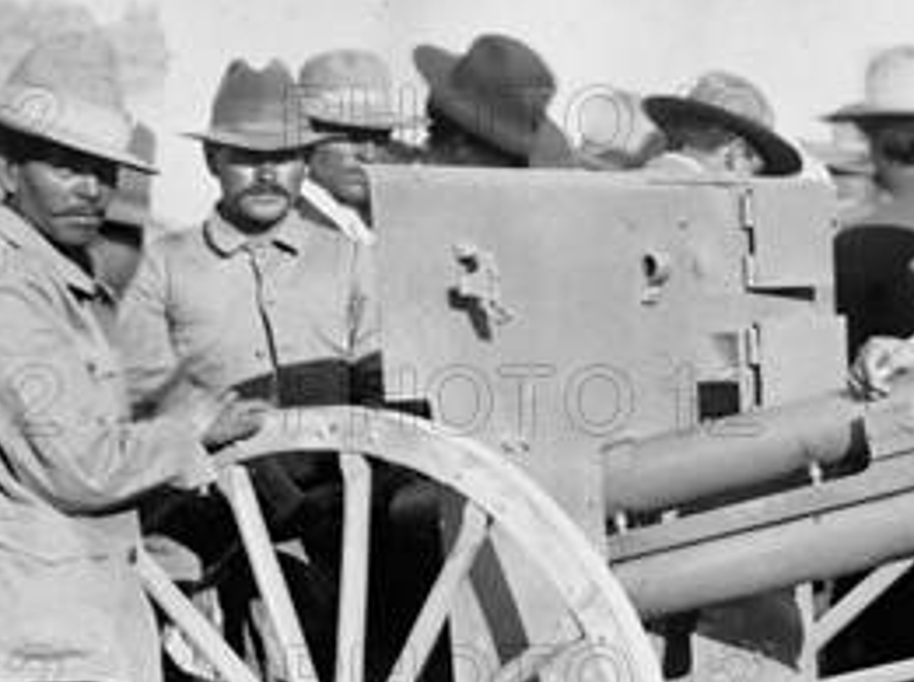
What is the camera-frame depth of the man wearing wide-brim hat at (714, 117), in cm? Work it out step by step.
Opposite edges: (643, 99), (805, 168)
Actual size across the view ≈ 40.6 cm
Apparent size = √((805 − 643)² + (168 − 99)²) = 176 px
Focal length ≈ 3020 px
Distance = focal length × actual size ÷ apparent size = 3020 × 40.6 ÷ 176 = 696.7 cm
